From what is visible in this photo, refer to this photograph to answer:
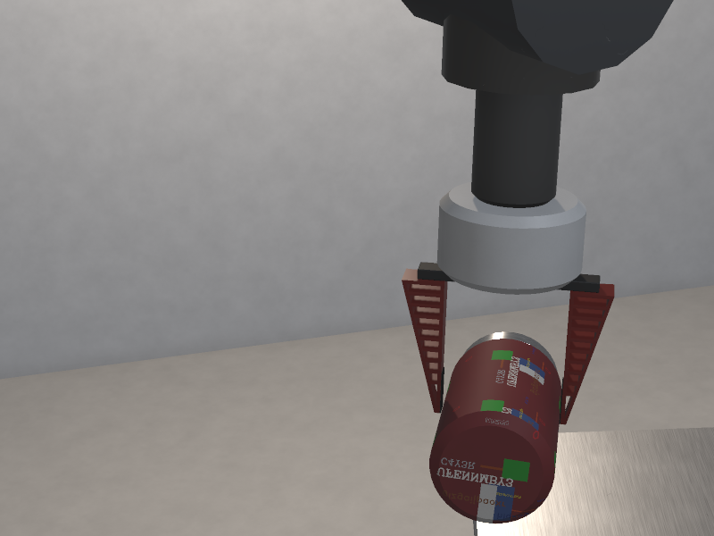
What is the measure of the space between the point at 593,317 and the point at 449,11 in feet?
0.624

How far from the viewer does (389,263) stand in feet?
11.326

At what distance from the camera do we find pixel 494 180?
0.761m

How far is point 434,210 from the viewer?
3.415m

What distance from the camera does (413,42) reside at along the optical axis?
10.620 feet

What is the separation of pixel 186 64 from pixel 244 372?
73.7cm

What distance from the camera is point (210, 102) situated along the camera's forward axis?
321.2 centimetres

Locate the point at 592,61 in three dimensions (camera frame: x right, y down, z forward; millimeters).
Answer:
(118, -104, 709)

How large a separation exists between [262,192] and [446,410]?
2.550 metres

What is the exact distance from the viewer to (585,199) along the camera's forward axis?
11.393ft

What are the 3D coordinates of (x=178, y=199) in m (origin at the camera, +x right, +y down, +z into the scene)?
(-0.415, -0.159, 3.293)

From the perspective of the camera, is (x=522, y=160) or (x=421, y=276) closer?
(x=522, y=160)

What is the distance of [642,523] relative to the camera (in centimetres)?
123.3

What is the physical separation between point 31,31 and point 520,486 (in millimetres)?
2525

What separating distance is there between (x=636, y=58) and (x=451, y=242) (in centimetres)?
269.0

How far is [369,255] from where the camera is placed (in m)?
3.434

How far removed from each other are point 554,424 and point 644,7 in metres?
0.239

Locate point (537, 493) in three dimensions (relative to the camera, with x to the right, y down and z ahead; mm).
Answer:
(98, 123, 770)

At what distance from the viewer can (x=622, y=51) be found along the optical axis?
71.7cm
